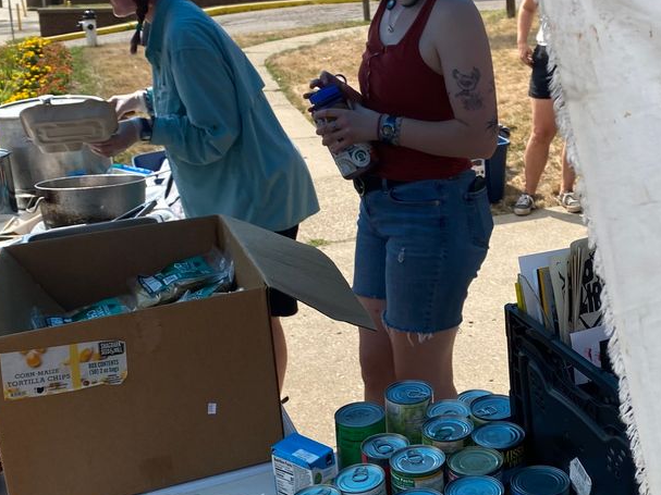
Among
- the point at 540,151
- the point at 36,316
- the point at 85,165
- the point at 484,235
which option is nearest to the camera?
the point at 36,316

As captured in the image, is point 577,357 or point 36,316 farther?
point 36,316

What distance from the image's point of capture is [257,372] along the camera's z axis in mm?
1723

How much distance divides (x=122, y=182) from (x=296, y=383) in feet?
4.73

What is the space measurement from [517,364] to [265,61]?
42.0 ft

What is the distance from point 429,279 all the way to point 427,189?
257mm

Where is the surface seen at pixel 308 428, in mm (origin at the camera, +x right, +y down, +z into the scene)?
(-84, 758, 3640)

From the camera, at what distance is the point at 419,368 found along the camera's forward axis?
2549 millimetres

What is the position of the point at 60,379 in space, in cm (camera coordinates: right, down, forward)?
(-48, 23, 161)

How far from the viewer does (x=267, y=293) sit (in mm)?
1674

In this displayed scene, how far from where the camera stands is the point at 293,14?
22.2 m

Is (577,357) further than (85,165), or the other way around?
(85,165)

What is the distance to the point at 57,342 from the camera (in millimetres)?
1591

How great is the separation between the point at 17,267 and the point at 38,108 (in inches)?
36.4

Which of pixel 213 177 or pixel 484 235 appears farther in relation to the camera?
pixel 213 177

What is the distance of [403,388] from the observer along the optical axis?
65.9 inches

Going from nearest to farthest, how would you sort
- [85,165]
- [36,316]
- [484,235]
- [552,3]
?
[552,3] < [36,316] < [484,235] < [85,165]

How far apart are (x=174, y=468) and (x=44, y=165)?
7.41 feet

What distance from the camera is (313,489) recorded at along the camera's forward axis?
4.59 ft

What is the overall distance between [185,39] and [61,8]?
2350cm

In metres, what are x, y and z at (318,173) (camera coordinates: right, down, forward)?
(-0.10, -0.67, 7.69)

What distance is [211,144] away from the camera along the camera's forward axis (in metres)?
2.85

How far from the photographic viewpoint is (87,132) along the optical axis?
2899 mm
